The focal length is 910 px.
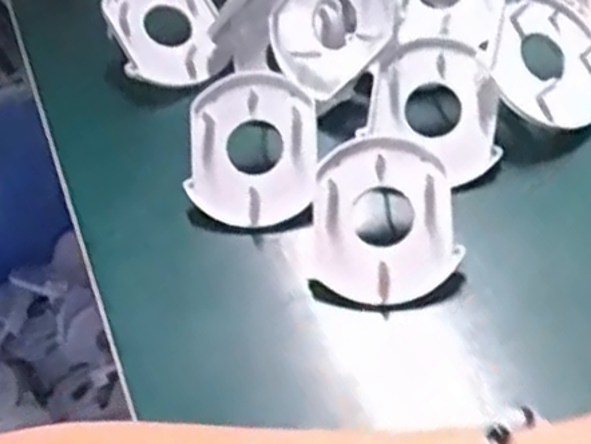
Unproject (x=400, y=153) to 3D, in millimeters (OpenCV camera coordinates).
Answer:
(45, -29, 388)

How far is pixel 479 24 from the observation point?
1.467 feet

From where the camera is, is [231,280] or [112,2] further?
[112,2]

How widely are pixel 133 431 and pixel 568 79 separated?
270mm

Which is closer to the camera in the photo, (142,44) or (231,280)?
(231,280)

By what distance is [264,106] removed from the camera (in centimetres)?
42.1

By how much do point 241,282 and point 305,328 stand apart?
0.118 ft

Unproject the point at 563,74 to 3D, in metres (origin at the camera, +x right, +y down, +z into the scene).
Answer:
(0.127, -0.070, 0.435)

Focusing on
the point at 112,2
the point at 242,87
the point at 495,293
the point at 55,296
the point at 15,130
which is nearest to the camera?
the point at 495,293

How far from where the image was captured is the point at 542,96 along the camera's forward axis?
0.42 m

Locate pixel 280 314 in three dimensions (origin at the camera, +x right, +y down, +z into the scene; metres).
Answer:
(-0.007, 0.040, 0.390)

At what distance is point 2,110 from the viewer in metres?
0.72

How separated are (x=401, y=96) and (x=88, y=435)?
0.22 metres

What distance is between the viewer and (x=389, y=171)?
38.9 cm

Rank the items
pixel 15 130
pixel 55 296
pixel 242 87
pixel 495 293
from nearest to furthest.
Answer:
pixel 495 293, pixel 242 87, pixel 15 130, pixel 55 296

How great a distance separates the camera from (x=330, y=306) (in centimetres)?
38.7

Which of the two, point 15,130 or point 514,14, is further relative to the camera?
point 15,130

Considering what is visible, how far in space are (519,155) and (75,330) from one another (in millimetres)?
526

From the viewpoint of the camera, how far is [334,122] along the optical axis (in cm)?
46.1

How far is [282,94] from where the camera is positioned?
1.376 feet

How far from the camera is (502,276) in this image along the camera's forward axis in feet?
1.26

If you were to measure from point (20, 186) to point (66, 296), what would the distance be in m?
0.11

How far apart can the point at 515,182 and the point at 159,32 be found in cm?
21.6
